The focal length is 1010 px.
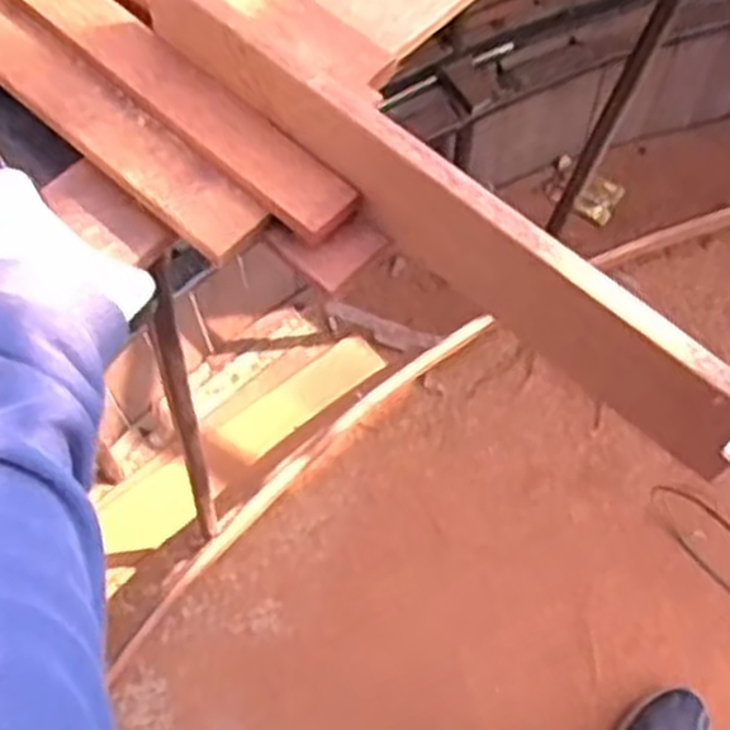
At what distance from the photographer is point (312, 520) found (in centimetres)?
129.0

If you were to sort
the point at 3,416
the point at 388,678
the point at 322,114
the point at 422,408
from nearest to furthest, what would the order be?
the point at 3,416 < the point at 322,114 < the point at 388,678 < the point at 422,408

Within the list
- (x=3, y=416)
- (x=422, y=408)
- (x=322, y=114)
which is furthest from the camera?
(x=422, y=408)

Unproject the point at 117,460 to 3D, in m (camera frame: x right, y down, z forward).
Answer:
(-0.320, 0.124, 1.283)

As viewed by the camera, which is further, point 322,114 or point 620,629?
point 620,629

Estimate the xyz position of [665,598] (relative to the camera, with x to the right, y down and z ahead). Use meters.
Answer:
(0.386, 0.300, 1.298)

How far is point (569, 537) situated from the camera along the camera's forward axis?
52.14 inches

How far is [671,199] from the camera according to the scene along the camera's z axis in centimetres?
158.0

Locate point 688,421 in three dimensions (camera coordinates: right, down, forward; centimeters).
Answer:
(12.8, 2.3, 40.5)

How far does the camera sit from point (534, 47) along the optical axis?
1297mm

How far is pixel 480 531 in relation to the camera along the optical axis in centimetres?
132.3

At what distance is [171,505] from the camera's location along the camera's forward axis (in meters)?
1.29

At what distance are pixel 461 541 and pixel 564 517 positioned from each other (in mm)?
141

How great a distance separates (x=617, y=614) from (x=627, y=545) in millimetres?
89

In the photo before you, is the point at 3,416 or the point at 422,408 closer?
the point at 3,416

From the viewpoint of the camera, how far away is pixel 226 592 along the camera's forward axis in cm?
124.8

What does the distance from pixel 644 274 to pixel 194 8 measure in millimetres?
1095

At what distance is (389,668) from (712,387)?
3.063 ft

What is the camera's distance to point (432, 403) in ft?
4.50

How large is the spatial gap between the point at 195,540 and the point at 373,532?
22.8cm

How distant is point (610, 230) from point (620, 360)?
1138 millimetres

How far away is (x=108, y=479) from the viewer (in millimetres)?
1262

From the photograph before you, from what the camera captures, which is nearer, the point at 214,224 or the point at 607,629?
the point at 214,224
